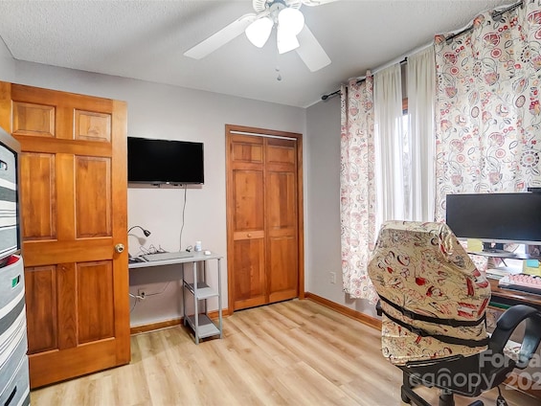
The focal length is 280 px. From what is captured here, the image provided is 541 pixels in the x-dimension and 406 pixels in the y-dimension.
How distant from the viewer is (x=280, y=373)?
2.14m

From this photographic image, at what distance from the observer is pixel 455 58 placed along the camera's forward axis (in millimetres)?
2114

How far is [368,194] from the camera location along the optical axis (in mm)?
2850

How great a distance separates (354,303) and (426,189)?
1532 millimetres

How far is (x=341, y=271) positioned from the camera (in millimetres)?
3381

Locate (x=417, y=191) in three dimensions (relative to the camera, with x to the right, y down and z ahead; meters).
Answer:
(1.28, -0.11, 2.43)

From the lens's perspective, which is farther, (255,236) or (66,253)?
(255,236)

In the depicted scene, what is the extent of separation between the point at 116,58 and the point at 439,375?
3227 mm

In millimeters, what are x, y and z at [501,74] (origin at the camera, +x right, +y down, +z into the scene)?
(1570, -877, 1880)

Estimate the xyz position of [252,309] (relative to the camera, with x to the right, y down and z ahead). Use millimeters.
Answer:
(-229, 1340, 3484)

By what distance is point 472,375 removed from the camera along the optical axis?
4.06 ft

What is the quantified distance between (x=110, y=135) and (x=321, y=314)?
2866mm

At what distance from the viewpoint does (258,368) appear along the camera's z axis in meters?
2.22

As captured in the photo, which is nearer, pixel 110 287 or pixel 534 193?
pixel 534 193

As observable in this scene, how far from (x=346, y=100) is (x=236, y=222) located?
192 centimetres

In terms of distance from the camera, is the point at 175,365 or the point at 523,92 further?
the point at 175,365

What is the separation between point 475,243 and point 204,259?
2242 millimetres

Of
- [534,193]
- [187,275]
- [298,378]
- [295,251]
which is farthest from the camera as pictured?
[295,251]

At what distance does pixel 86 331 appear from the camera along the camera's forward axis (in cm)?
217

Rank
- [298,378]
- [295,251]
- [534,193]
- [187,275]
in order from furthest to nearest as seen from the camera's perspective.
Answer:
[295,251] > [187,275] > [298,378] > [534,193]

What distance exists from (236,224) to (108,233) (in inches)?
58.7

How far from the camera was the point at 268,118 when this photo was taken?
3.65 metres

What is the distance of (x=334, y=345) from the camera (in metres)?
2.55
